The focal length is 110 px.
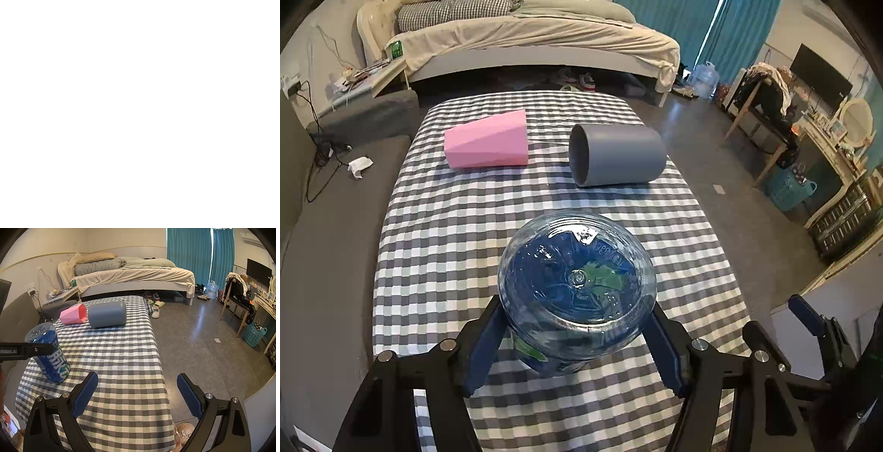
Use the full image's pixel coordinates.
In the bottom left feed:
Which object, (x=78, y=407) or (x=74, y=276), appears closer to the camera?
(x=78, y=407)

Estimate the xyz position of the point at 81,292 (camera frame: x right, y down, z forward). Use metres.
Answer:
(-0.866, -0.794, 1.325)

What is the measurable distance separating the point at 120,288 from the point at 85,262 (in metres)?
0.87

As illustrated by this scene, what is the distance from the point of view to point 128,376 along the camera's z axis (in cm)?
18.4

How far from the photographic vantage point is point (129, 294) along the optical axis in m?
1.76

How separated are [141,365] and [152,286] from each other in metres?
1.49

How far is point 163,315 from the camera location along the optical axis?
135.1 centimetres

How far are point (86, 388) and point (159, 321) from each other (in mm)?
1245

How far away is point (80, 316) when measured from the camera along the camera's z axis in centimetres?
30.6

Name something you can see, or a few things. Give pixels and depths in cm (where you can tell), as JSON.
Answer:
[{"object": "grey floor", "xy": [198, 335], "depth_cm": 104.7}, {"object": "bed", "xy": [134, 278], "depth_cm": 129.8}, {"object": "chair", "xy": [238, 297]}, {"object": "blue basket", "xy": [253, 335]}]

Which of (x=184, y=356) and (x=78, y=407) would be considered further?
(x=184, y=356)

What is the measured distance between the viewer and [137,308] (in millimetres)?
384

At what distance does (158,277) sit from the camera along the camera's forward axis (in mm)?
1295

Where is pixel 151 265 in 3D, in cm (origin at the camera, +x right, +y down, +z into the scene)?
(24.5, -140.5, 152.9)

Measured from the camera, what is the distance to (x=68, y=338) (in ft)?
0.89

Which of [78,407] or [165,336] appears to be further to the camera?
[165,336]

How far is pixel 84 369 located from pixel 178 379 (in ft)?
0.59

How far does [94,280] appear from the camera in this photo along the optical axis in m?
1.30
